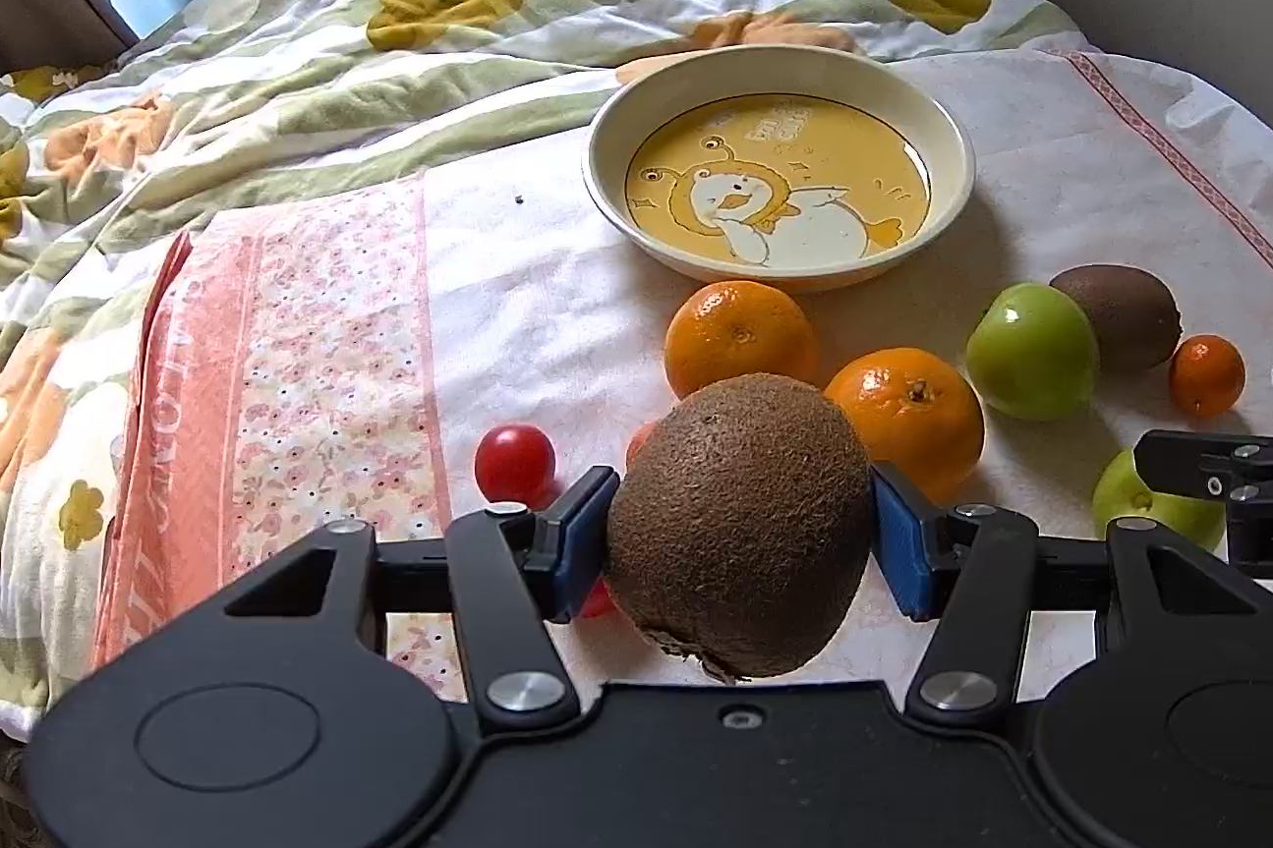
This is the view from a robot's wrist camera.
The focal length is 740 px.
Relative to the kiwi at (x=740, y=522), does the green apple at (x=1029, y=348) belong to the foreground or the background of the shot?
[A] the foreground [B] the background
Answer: B
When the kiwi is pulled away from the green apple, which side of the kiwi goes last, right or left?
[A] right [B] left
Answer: A
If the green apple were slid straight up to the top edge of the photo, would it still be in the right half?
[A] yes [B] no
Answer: A
